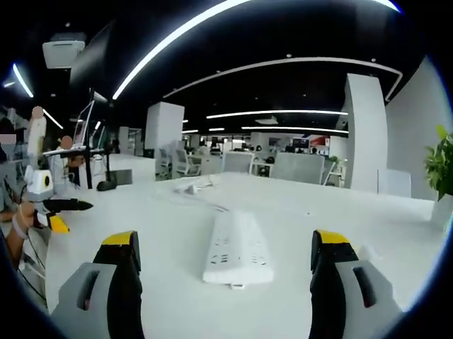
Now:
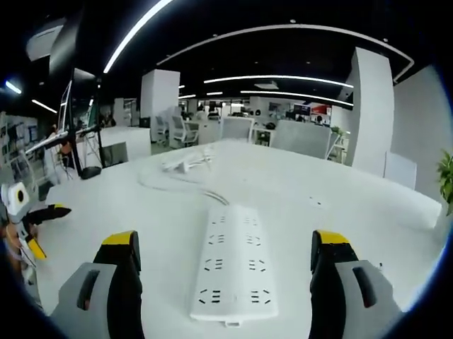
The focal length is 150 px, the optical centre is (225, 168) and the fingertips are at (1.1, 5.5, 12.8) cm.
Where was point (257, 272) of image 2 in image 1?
[259, 264]
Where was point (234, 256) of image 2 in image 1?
[238, 250]
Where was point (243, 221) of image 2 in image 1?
[246, 226]
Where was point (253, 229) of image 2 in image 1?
[255, 233]
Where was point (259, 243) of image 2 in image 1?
[259, 244]
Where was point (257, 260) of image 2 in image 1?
[258, 255]
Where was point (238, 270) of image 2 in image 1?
[241, 260]
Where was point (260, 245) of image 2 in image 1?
[260, 245]
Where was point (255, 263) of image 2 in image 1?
[256, 258]
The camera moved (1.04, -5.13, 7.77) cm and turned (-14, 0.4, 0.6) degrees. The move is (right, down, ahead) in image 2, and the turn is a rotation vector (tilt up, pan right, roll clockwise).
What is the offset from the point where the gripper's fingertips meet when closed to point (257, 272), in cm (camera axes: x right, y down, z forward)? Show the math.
Match in image 1: (259, 264)
Lens distortion: too large to triangulate
Depth ≈ 13.6 cm
Right of the camera ≈ 3.7 cm
Down from the camera ≈ 11.8 cm
From the fingertips = (right, down, depth) − fingertips = (3.7, 11.8, 13.6) − (1.1, 5.5, 12.8) = (2.6, 6.3, 0.8) cm
Between the fingers? no
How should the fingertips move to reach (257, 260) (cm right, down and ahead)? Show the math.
Match in image 1: (258, 255)
Lens distortion: too large to triangulate
Depth ≈ 15.3 cm
Right of the camera ≈ 3.9 cm
Down from the camera ≈ 11.1 cm
From the fingertips = (right, down, depth) − fingertips = (3.9, 11.1, 15.3) − (1.1, 5.5, 12.8) = (2.8, 5.6, 2.5) cm
Between the fingers? no
